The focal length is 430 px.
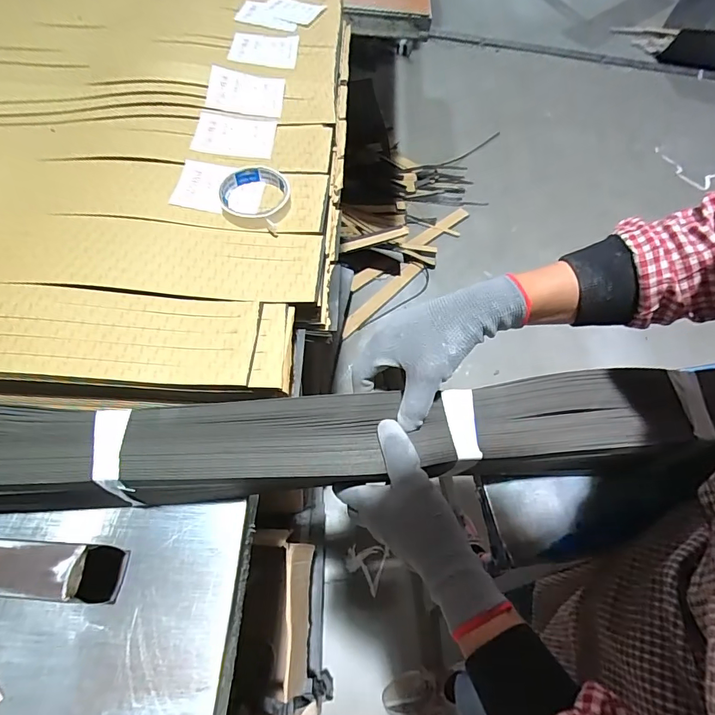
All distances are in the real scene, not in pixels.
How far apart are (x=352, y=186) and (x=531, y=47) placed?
1343mm

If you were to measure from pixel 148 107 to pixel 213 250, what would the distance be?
10.04 inches

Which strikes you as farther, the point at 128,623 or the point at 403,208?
the point at 403,208

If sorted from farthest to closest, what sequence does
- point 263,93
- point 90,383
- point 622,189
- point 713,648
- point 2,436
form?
point 622,189, point 263,93, point 90,383, point 2,436, point 713,648

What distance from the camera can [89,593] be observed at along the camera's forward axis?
0.333 meters

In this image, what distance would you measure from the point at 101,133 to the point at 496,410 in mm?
589

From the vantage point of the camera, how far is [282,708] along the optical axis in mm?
637

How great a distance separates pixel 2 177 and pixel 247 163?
0.291m

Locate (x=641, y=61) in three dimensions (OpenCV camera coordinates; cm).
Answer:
(138.0, -144.1, 208.0)

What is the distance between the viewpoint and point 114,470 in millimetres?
339

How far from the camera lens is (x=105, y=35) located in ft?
2.248

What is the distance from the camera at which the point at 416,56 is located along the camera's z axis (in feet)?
5.851

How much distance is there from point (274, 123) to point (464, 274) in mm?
1152

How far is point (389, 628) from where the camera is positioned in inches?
42.81

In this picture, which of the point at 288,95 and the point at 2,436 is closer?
the point at 2,436

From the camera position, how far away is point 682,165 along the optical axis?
5.992 ft

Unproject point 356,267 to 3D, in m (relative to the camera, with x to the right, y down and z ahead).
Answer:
(-0.005, -0.318, 1.505)

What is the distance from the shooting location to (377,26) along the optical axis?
886 mm

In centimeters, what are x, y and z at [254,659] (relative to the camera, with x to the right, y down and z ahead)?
(-21.6, 63.3, 89.5)

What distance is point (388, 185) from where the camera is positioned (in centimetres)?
163.6

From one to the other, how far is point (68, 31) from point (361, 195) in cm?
97.5

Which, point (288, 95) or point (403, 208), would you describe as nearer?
point (288, 95)

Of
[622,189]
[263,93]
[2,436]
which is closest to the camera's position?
[2,436]
